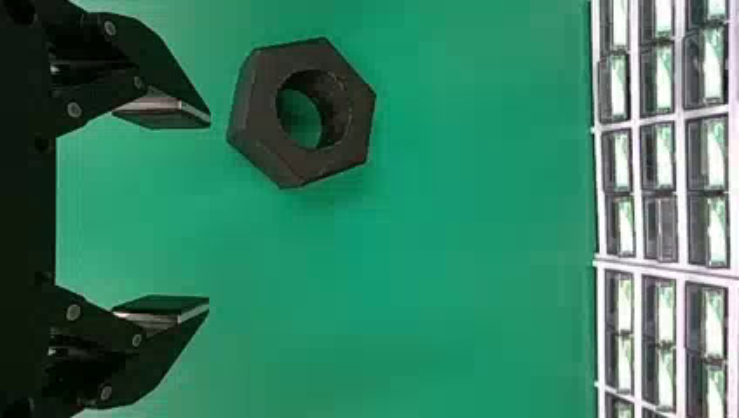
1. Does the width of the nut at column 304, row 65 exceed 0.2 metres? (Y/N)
N.
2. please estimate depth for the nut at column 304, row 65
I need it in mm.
That's 232 millimetres.
